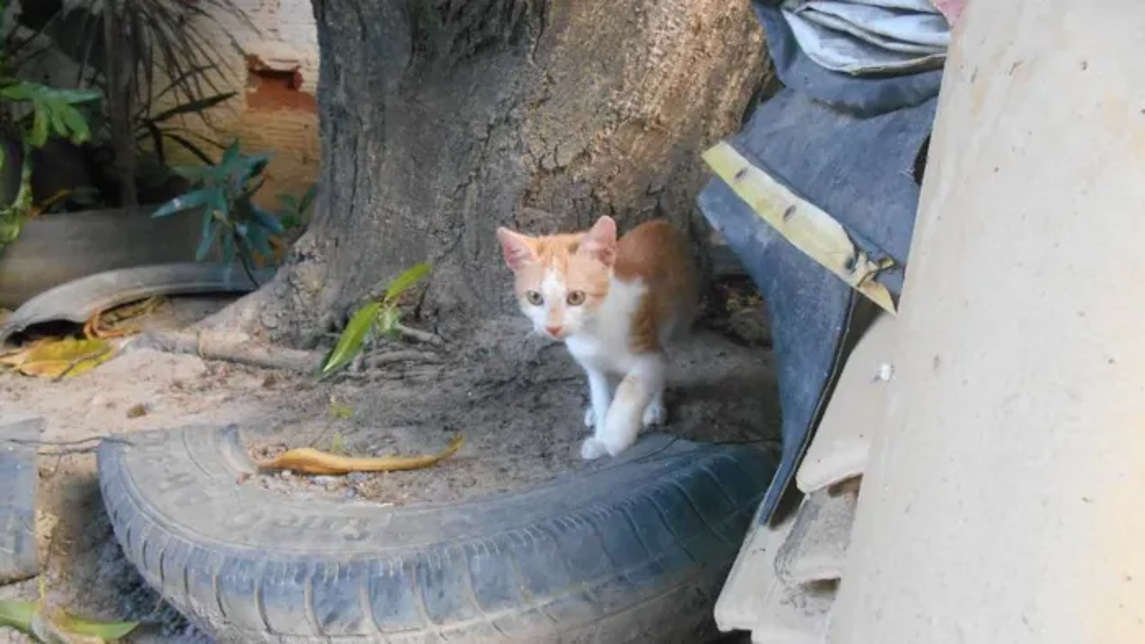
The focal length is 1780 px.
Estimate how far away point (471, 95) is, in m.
1.897
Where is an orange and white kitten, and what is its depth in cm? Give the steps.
Location: (610, 314)
Opposite edges: (588, 231), (635, 442)
Apparent size = √((635 − 588)² + (442 − 231)²) = 216 px
Real size ≈ 20.3 cm
Distance from the camera = focal length × real size ÷ apparent size = 1780 × 20.3 ÷ 216 = 167.3 cm
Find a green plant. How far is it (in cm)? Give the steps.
Location: (228, 206)
Opposite edges: (210, 165), (252, 280)
Apparent size = √((252 − 210)² + (280 − 165)²) = 122 px
Real size ≈ 16.3 cm
Distance from the camera = focal length × real size ÷ apparent size = 1780 × 16.3 ÷ 122 = 237.8 cm
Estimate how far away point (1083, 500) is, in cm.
101.3
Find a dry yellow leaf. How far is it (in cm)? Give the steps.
Location: (354, 463)
Opposite edges: (257, 465), (460, 448)
Apparent size = √((460 − 257)² + (465 − 448)²) = 204 px
Real size ≈ 19.1 cm
Distance from the camera = focal length × real size ÷ apparent size = 1780 × 19.1 ÷ 204 = 166.7 cm
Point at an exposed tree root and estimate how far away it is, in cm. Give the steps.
Location: (229, 350)
Opposite edges: (131, 340), (321, 360)
Apparent size = √((321 − 131)² + (360 − 340)²) = 191 px
Real size ≈ 22.2 cm
Distance from the camera = focal length × real size ÷ apparent size = 1780 × 22.2 ÷ 191 = 206.9 cm
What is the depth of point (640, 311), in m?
1.672
